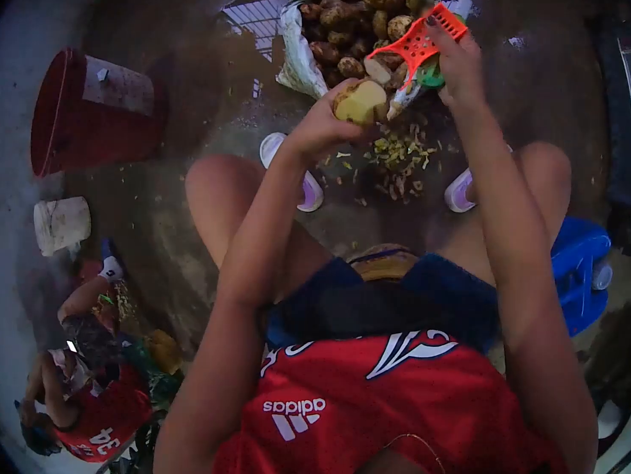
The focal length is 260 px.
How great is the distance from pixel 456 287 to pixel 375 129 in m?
0.54

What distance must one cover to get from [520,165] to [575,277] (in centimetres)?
38.7

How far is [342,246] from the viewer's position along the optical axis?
82.4cm

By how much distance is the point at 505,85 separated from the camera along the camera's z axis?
22.57 inches

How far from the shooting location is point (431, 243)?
0.73 m

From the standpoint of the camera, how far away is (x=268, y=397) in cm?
19.8

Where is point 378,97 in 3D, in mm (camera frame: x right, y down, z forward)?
(63, -147, 245)

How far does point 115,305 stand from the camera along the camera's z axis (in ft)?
3.82

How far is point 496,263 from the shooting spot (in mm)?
260

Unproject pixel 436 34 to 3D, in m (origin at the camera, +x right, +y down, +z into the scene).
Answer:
(0.126, -0.224, 0.203)

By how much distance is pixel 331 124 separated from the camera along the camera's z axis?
271 mm

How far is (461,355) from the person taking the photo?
210 mm

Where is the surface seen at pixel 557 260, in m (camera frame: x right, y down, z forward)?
(0.515, 0.055, 0.383)

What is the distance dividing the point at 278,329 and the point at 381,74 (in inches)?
13.00

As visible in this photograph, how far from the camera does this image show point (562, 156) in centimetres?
21.9
